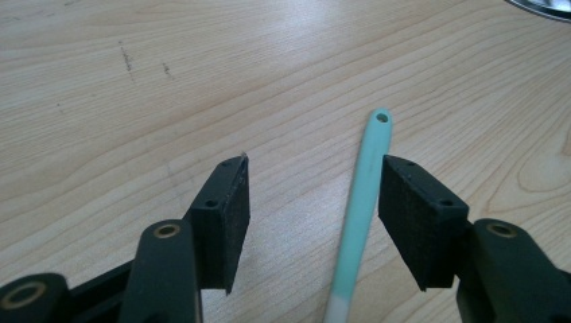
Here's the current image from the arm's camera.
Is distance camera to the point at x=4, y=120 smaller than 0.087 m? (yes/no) no
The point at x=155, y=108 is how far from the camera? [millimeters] 174 mm
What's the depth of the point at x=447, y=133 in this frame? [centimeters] 18 cm
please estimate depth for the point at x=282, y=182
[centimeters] 16 cm
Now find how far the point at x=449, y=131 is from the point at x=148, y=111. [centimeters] 18 cm
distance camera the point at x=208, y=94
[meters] 0.18 m
